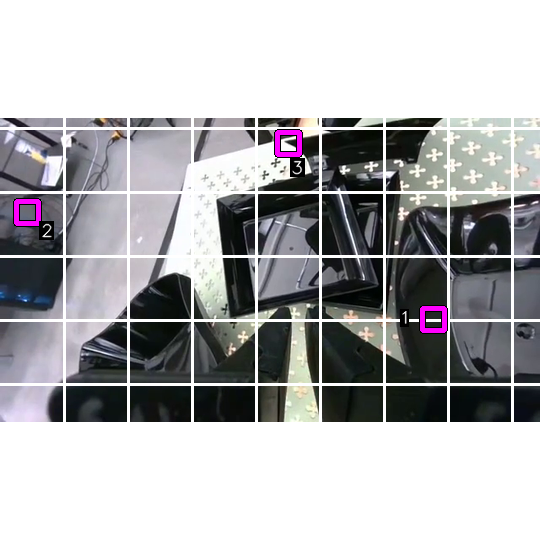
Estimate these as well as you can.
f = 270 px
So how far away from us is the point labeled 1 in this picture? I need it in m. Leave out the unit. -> 0.1
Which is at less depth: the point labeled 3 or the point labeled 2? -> point labeled 3
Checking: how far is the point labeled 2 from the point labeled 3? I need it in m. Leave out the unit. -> 3.2
